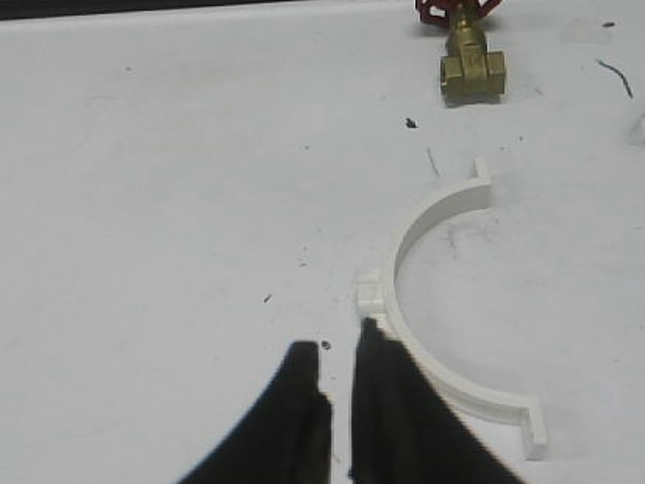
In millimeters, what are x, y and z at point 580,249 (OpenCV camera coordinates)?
(129, 3, 379)

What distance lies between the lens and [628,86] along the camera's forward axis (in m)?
0.436

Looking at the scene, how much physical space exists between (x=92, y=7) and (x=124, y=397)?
271mm

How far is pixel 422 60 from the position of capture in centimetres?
45.7

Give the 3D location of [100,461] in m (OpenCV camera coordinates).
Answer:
(-0.094, 0.093, 0.334)

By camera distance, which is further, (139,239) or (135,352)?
(139,239)

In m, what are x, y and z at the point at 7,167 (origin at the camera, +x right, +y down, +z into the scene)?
(-0.172, -0.041, 0.426)

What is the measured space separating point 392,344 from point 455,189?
27.9 cm

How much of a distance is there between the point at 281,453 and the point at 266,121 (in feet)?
1.192

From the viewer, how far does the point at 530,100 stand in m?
0.435

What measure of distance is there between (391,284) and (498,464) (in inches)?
11.30

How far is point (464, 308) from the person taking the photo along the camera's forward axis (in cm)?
36.5

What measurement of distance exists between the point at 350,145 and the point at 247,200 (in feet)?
0.217

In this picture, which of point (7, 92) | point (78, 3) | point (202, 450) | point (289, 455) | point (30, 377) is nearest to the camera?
point (289, 455)

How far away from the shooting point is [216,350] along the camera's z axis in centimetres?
36.0

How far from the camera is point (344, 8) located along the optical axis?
0.486 m

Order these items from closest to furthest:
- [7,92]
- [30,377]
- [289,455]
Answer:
[289,455] < [30,377] < [7,92]

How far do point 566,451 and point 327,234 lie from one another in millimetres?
152

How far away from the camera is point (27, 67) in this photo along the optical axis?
469 millimetres

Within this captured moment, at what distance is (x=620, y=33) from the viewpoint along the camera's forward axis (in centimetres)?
45.9

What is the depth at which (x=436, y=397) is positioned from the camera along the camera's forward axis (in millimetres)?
102

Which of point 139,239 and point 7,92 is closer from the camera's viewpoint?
point 139,239

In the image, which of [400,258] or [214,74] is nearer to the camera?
[400,258]
